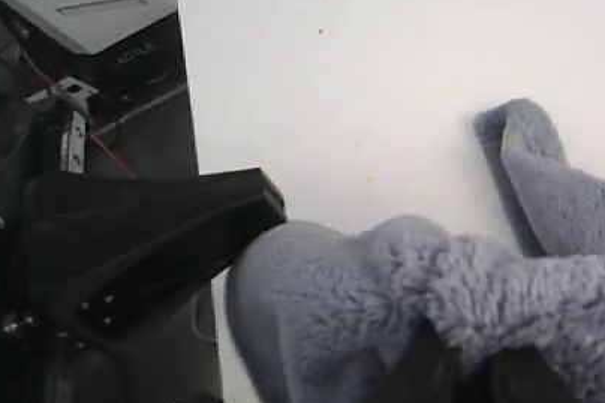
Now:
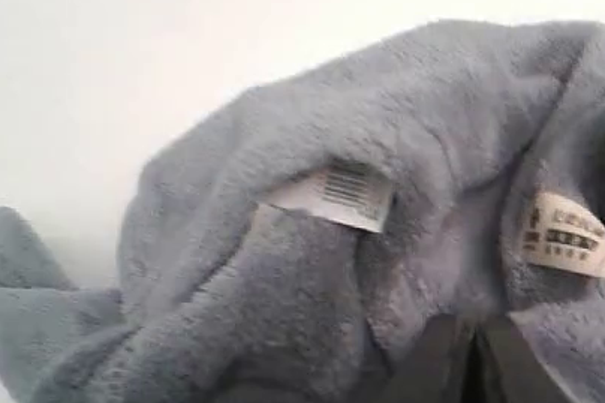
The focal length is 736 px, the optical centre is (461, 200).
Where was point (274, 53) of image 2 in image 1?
out of view
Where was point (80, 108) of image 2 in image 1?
[565, 40]
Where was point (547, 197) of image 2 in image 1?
out of view
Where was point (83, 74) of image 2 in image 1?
[571, 13]
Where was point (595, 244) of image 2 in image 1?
out of view
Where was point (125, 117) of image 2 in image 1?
[604, 60]
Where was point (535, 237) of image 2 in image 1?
out of view
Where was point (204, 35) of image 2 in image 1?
out of view
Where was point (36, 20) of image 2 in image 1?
out of view
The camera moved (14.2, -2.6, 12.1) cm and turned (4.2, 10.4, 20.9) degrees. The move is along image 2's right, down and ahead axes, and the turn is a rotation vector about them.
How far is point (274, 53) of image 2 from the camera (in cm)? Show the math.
Same point in image 1: out of view, so can't triangulate
Depth by eye ~ 35.1 cm
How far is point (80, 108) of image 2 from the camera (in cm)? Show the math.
Same point in image 1: (565, 40)
Lens distortion: small
With the camera's turn undone = (565, 40) rotated by (-4.2, -10.4, -20.9) degrees = (380, 93)
Shift in x = 380 - 80 = 300 px
Pixels from centre = 380 - 461 = -81 px
Depth = (focal length * move right - pixels from centre * move ahead) / shift = (736 * 14.2 - (-81) * 12.1) / 300 = (10451.2 - (-980.1)) / 300 = 11431.3 / 300 = 38.1 cm
